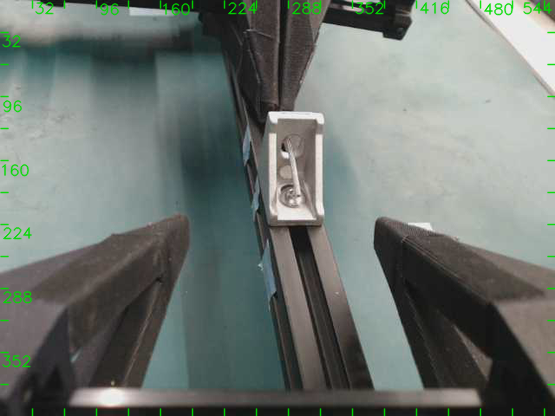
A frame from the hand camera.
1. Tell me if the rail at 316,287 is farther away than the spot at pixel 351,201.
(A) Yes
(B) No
B
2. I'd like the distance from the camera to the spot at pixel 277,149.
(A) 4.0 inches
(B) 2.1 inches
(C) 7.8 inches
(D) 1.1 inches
C
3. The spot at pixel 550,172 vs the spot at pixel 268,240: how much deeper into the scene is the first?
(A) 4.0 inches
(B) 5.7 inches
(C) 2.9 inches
A
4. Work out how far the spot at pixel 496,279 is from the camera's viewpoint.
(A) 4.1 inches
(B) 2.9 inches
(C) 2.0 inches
A
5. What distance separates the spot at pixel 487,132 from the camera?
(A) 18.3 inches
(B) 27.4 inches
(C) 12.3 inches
C
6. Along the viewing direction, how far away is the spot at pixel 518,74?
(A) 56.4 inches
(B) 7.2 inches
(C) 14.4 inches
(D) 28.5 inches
C
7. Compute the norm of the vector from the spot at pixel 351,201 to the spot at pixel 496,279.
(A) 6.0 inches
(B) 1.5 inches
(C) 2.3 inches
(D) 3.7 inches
A
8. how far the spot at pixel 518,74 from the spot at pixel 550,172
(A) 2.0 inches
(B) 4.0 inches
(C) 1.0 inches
B
